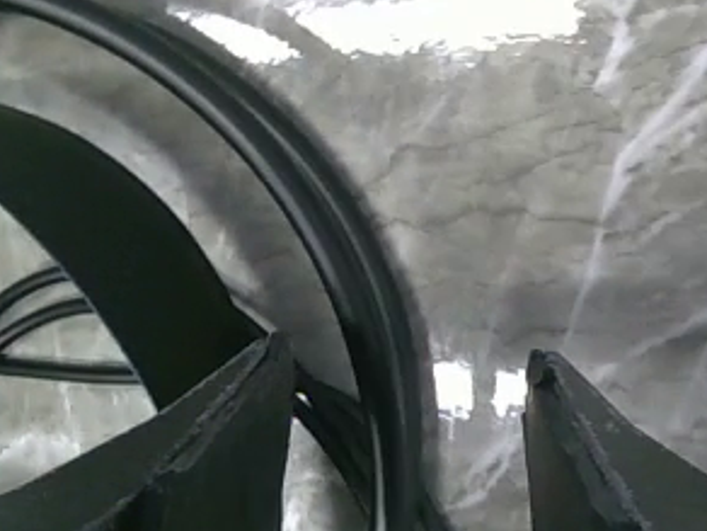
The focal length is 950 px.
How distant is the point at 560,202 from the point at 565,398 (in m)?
0.068

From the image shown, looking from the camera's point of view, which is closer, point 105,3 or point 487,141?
point 487,141

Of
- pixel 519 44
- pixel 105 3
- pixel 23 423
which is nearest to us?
pixel 519 44

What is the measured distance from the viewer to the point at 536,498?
0.137 metres

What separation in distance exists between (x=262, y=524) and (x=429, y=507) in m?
0.074

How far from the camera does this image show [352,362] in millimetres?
187

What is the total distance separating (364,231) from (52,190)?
0.058m

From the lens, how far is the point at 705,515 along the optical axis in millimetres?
81

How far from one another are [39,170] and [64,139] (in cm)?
1.8

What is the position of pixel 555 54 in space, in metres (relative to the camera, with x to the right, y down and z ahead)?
(0.037, -0.039, 0.171)

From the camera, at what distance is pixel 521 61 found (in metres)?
0.174

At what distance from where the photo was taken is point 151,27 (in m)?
0.196

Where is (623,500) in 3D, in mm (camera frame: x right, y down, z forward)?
(25, 21, 85)

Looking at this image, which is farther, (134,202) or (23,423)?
(23,423)

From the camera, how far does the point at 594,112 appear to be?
171 millimetres

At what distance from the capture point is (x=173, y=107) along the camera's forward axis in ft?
0.659

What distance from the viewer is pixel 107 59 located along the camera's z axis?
20.4cm

